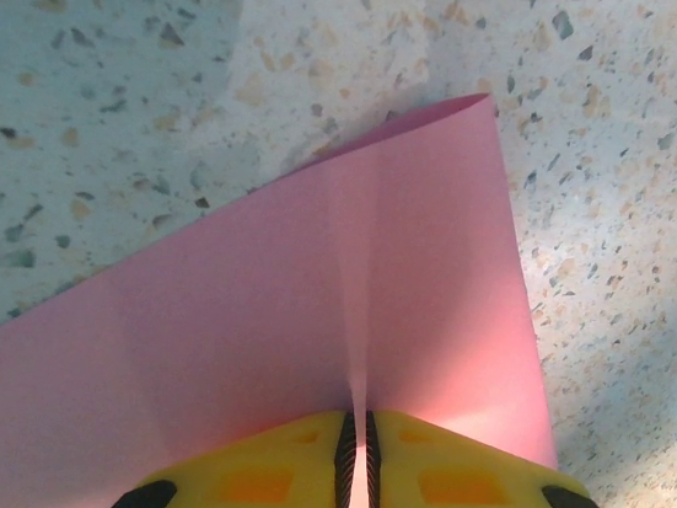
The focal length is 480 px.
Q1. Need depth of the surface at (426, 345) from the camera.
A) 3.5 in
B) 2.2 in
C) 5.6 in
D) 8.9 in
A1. A

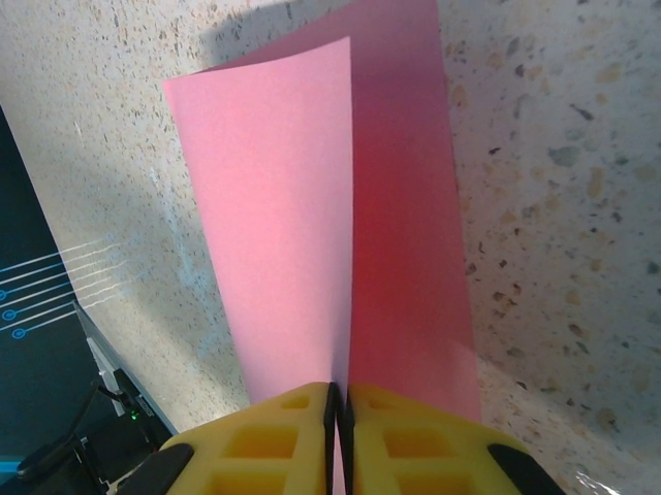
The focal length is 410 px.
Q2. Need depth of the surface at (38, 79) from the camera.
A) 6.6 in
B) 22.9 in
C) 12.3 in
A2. C

